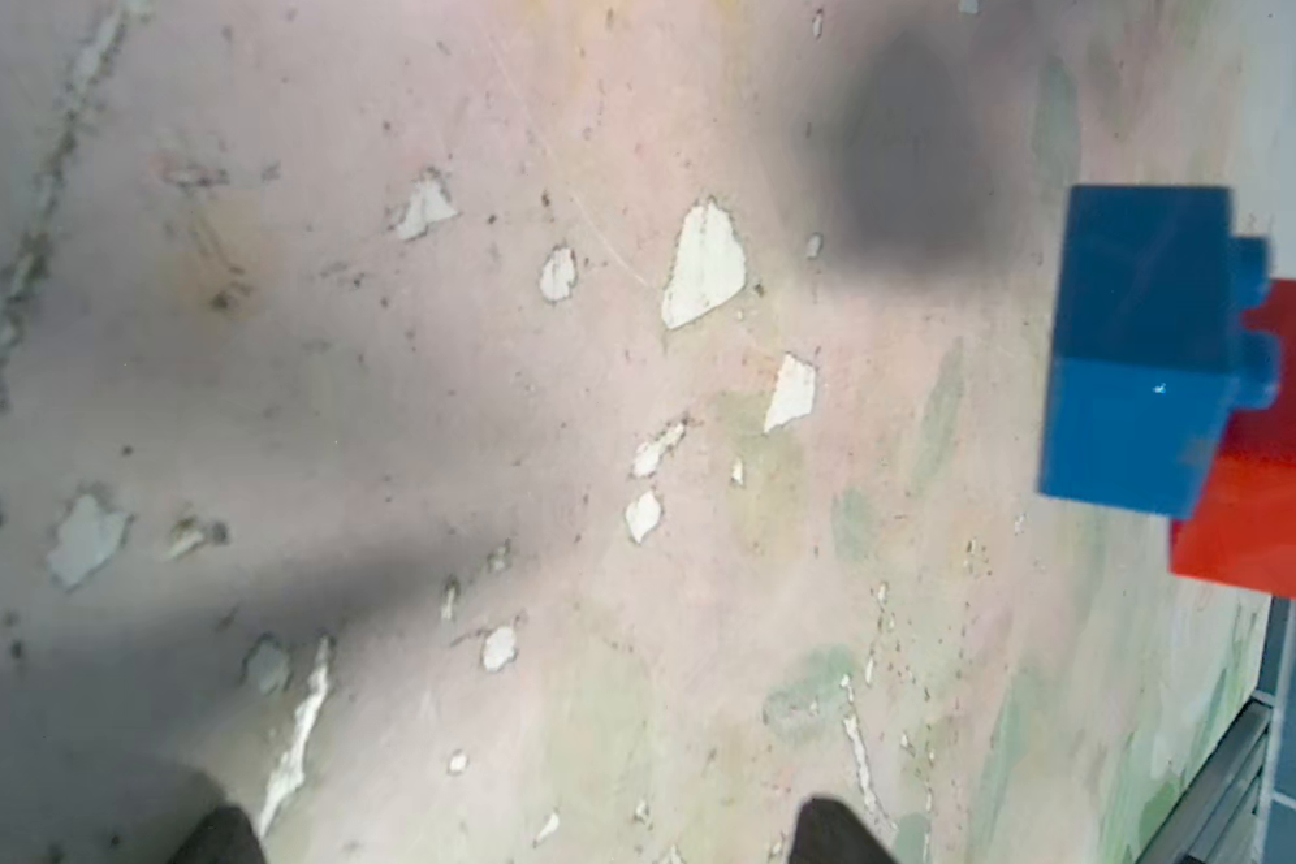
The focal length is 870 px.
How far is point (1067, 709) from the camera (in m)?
0.293
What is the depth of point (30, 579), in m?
0.079
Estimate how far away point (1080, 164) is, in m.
0.234
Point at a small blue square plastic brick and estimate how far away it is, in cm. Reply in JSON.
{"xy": [1154, 368], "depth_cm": 11.3}
